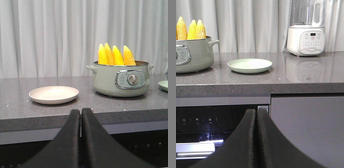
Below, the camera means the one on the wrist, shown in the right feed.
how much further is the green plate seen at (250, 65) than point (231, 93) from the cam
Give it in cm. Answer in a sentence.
The depth of the green plate seen at (250, 65) exceeds that of point (231, 93) by 20.6 cm.
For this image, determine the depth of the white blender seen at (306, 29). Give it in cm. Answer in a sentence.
As far as I can tell, the white blender seen at (306, 29) is 97.7 cm from the camera.
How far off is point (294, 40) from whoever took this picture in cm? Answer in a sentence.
From where the picture was taken, point (294, 40) is about 102.8 cm away.
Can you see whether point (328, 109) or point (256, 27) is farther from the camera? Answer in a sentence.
Given point (328, 109) and point (256, 27), the farther one from the lens is point (256, 27).
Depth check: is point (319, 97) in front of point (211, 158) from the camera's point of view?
no
